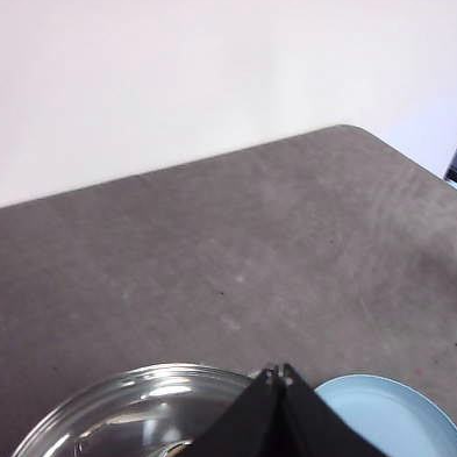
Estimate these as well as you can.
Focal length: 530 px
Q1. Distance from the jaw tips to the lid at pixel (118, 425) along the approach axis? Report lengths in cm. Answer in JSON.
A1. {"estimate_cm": 22.6}

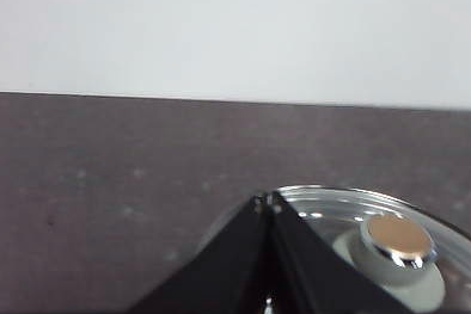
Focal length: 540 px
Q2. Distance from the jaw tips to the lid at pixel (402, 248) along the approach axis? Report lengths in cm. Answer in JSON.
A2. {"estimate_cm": 14.6}

